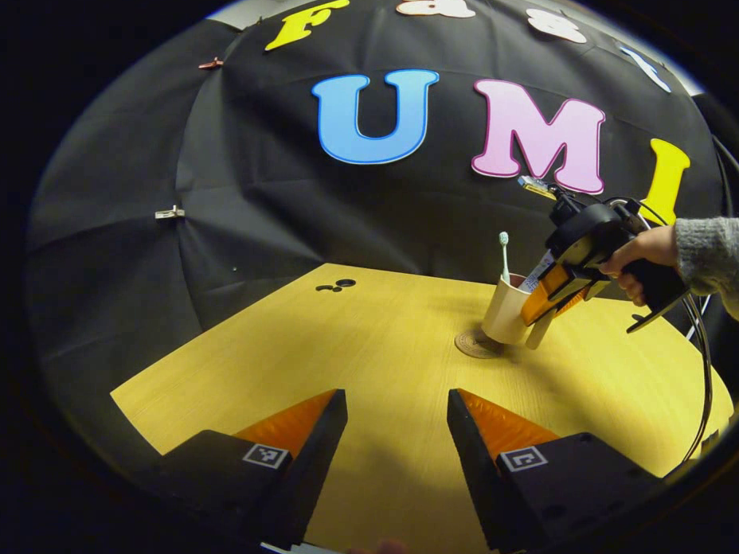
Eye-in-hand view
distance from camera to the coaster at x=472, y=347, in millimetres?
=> 402 millimetres.
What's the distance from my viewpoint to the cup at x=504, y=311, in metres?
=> 0.344 metres or so.
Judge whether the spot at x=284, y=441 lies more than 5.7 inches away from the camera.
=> no
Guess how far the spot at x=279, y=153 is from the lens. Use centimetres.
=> Around 63.0 centimetres.
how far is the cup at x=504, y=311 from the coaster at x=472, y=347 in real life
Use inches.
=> I'd say 4.0 inches.
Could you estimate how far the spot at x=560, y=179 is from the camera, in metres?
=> Roughly 0.451 metres.
